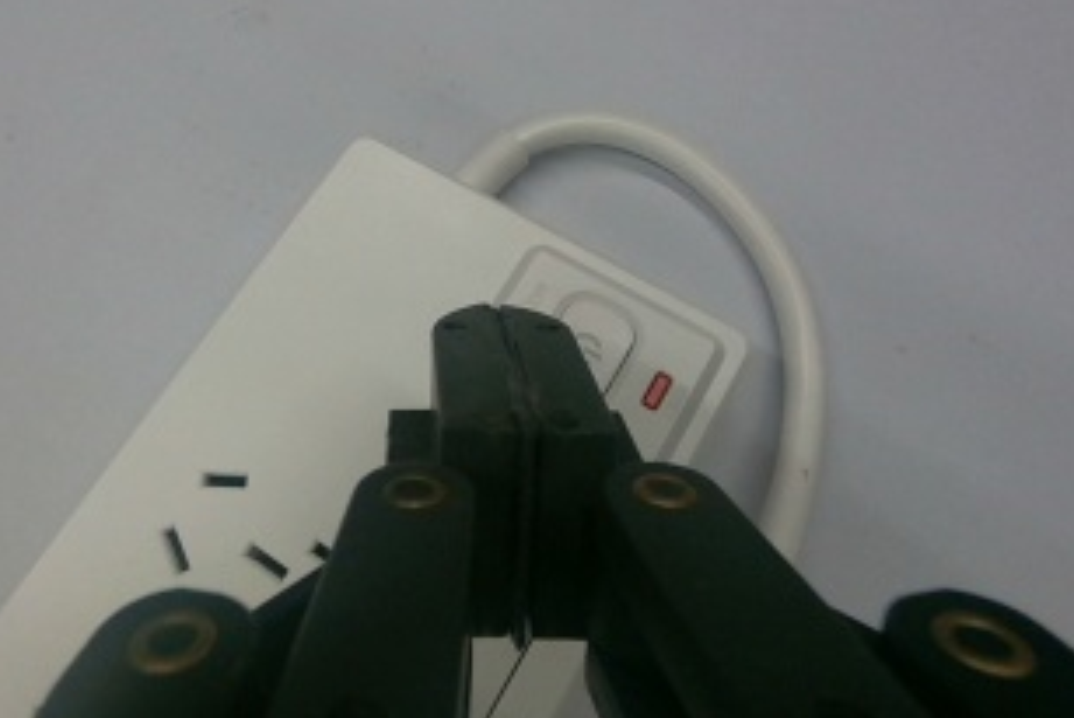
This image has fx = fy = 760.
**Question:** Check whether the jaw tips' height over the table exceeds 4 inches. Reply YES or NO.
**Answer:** NO

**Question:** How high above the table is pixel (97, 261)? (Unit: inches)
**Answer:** Its height is 0.0 inches.

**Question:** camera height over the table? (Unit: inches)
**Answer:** The camera is at 6.0 inches.

